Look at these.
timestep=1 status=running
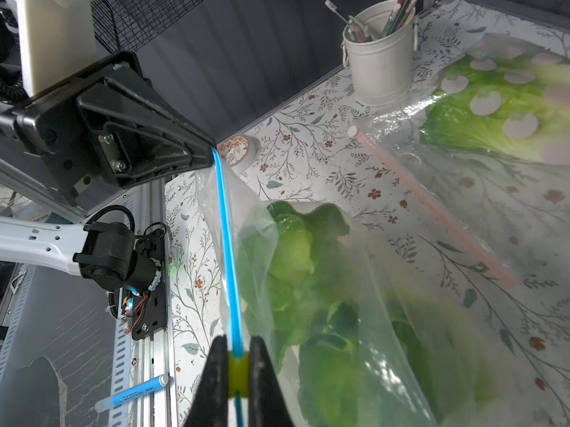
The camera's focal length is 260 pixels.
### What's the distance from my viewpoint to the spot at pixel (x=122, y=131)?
Approximately 6in.

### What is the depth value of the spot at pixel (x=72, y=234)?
Approximately 14in.

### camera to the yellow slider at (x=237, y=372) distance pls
Approximately 3in.

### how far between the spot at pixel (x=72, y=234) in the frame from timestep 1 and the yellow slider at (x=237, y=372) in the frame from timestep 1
Approximately 16in.

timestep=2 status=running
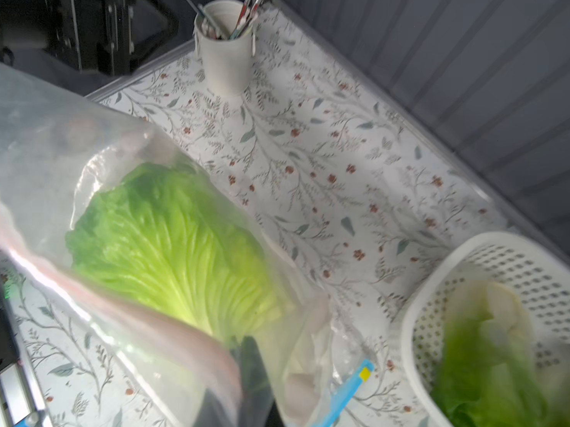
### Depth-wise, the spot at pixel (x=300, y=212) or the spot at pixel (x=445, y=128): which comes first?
The spot at pixel (x=300, y=212).

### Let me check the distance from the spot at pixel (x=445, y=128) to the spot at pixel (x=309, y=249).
Approximately 13in.

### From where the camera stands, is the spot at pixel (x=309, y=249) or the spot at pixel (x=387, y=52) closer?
The spot at pixel (x=309, y=249).

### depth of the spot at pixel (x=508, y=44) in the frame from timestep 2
Approximately 16in.

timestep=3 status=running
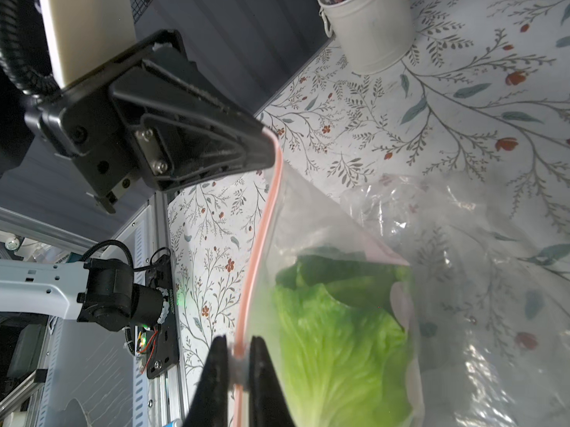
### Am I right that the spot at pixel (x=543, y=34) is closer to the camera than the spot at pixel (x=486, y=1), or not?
Yes.

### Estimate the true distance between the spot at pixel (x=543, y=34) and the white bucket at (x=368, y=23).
Approximately 7in.

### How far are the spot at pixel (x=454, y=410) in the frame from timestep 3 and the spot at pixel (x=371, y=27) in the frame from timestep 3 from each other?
Approximately 15in.

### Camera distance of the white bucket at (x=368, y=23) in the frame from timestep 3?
Approximately 13in.

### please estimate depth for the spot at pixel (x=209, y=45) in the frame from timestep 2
Approximately 15in.

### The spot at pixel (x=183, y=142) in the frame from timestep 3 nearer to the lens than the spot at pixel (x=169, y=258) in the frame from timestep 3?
Yes.

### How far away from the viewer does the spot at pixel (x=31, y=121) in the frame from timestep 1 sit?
Approximately 4in.

